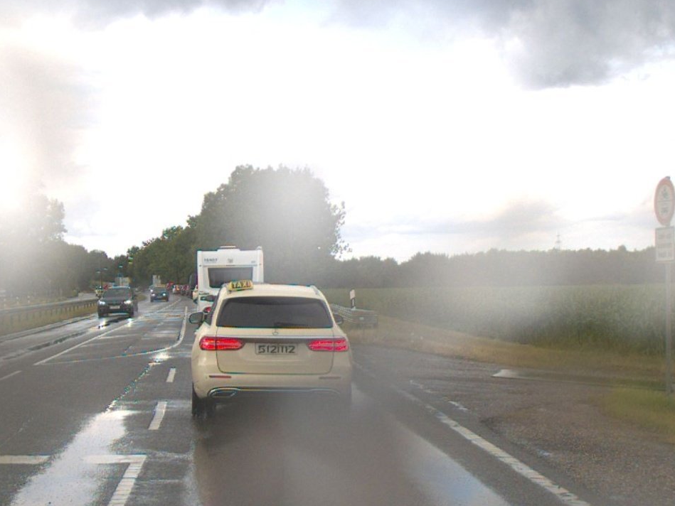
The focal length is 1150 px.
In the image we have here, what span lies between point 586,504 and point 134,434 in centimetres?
506

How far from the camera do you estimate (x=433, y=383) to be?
17720 mm

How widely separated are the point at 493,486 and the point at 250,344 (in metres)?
4.20

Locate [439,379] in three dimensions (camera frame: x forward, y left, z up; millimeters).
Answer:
(18501, -1606, -1935)

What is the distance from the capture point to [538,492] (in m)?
8.54

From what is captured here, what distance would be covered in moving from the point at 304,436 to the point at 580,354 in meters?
19.6

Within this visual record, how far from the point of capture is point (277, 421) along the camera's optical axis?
40.3 feet

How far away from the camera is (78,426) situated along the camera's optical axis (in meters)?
12.1

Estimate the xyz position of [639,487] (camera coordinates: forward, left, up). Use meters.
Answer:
(9.11, -2.33, -1.74)

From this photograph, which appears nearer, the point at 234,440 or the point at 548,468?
the point at 548,468

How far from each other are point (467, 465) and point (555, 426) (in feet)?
11.5

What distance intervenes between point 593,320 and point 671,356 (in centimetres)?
562

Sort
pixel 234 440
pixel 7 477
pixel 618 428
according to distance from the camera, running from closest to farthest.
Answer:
1. pixel 7 477
2. pixel 234 440
3. pixel 618 428

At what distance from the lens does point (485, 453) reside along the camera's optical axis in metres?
10.4

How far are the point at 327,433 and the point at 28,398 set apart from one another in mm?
5214

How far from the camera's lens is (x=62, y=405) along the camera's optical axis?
14146mm

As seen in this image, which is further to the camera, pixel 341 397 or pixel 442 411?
pixel 442 411

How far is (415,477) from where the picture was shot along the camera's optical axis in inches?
367

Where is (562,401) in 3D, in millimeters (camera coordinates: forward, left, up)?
(16314, -3132, -1973)

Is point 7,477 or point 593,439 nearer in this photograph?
point 7,477

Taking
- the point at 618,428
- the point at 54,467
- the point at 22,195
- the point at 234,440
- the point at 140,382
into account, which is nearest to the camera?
the point at 54,467

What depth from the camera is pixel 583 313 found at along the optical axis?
3507cm

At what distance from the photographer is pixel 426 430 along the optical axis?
475 inches
